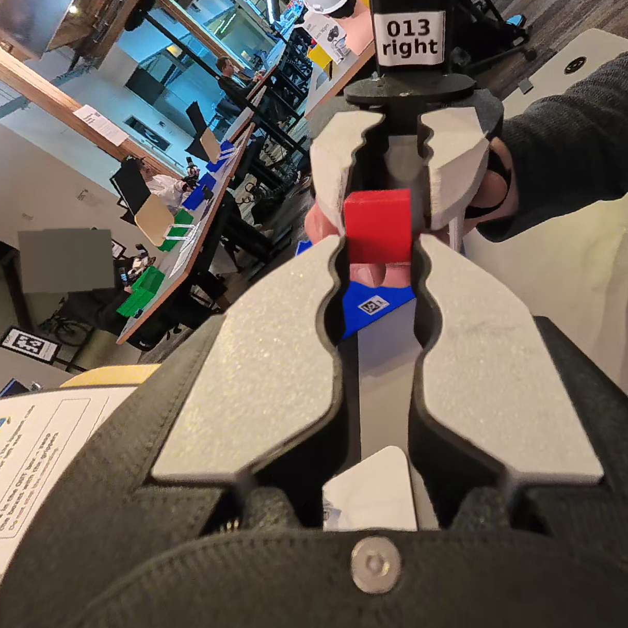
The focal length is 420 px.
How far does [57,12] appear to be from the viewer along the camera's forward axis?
3808 mm

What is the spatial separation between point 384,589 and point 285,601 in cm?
1.2

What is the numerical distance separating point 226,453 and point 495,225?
29.1cm

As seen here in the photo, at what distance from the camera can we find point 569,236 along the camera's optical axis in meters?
0.430

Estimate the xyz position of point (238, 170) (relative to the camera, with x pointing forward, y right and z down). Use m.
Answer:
(3.554, -0.606, -1.239)

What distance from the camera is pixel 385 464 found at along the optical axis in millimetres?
495

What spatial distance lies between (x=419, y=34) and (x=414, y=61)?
0.63 inches

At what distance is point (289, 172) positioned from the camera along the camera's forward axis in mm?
4383

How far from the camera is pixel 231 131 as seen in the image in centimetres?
462.7

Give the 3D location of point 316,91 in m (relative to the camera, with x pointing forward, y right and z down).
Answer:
(1.876, 0.020, -1.053)

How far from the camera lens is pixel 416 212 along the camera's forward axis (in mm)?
194

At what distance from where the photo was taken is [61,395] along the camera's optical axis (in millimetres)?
480

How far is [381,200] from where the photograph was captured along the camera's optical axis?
0.399 ft

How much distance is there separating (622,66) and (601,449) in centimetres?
39.2

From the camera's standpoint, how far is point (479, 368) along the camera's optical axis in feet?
0.253

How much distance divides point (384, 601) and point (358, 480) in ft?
1.637

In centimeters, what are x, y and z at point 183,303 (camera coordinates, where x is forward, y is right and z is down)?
(277.7, -78.4, -9.2)

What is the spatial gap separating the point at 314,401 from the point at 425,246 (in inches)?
2.35
